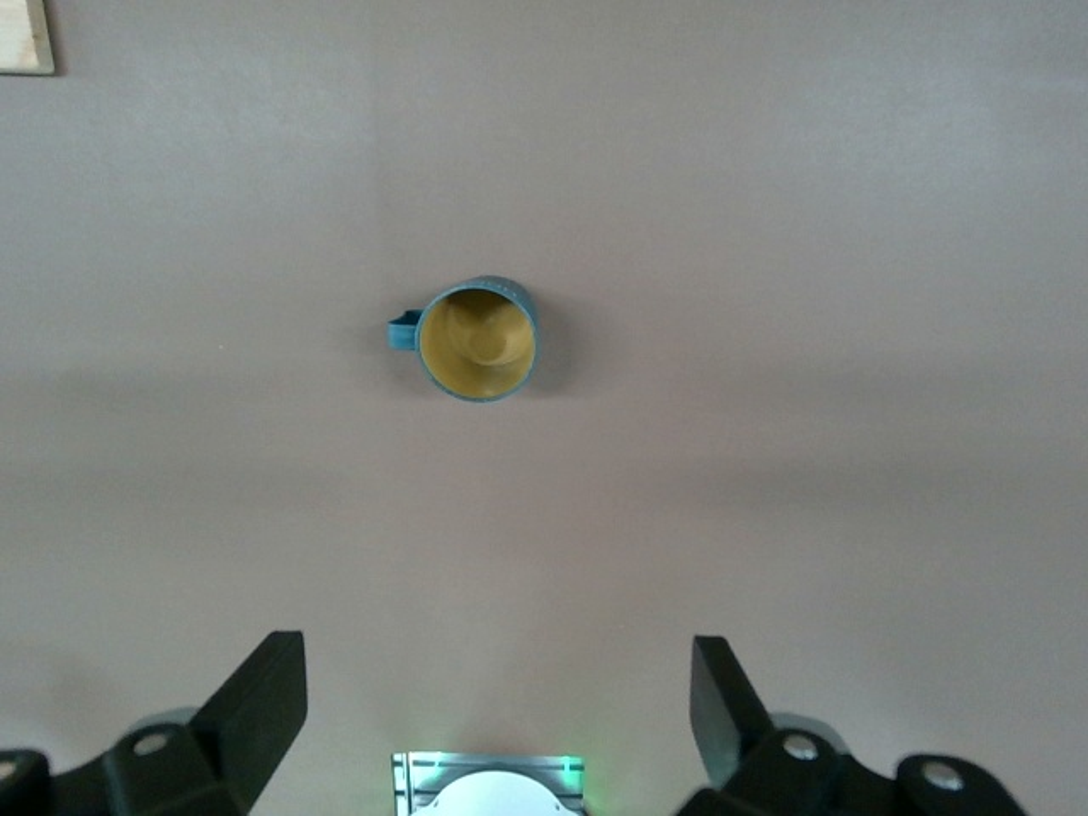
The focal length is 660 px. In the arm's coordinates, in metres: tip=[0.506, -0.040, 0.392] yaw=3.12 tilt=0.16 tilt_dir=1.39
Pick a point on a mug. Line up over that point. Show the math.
Mug: pixel (473, 335)
Where the gripper would land: (541, 354)
Offset right in the picture ≈ -0.055 m
Offset up in the picture ≈ 0.017 m
Picture right, in the arm's axes = (cos(yaw), sin(yaw)) = (cos(3.12), sin(3.12)) = (-1.000, 0.022)
Picture up, in the arm's axes = (-sin(yaw), cos(yaw)) = (-0.022, -1.000)
Move = offset right * picture right + offset up * picture up = -0.055 * (-1.000, 0.022) + 0.017 * (-0.022, -1.000) = (0.055, -0.018) m
New position = tip + move = (0.506, -0.040) + (0.055, -0.018) = (0.561, -0.058) m
Length of the move = sqrt(0.055^2 + (-0.018)^2) = 0.058 m
Lined up before moving (within 0.02 m)? 0.058 >= 0.02, so no
